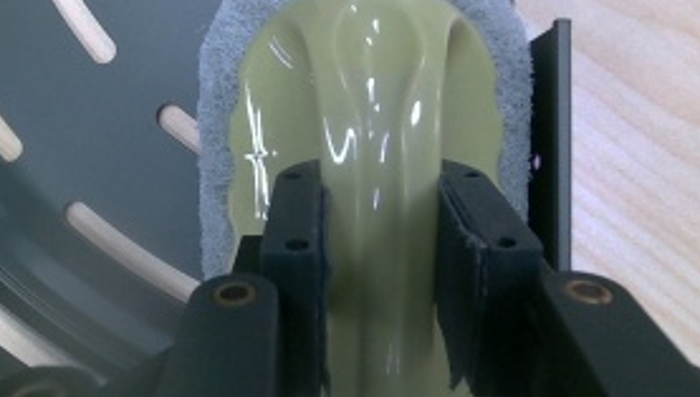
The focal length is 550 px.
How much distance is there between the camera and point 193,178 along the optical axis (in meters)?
0.162

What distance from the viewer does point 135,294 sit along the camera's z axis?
165 mm

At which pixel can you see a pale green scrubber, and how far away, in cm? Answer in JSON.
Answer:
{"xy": [367, 140], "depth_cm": 9.4}

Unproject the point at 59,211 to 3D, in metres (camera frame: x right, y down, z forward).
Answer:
(-0.088, 0.004, 0.162)

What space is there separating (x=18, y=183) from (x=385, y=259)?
0.413 feet

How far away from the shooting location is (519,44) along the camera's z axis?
129 mm

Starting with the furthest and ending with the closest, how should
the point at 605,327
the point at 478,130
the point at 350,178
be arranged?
the point at 478,130, the point at 350,178, the point at 605,327

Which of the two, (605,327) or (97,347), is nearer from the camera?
(605,327)

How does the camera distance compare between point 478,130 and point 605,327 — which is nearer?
point 605,327

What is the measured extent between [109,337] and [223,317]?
0.116 meters

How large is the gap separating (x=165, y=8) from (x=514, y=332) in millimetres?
134

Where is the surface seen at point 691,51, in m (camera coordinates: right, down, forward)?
(0.100, -0.043, 0.163)

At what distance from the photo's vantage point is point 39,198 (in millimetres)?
161

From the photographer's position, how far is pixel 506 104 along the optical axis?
129 mm

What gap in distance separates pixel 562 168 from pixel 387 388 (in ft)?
0.222

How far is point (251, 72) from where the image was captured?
0.122 meters

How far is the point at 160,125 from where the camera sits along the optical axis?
6.35 inches

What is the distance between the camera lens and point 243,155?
12.8 centimetres
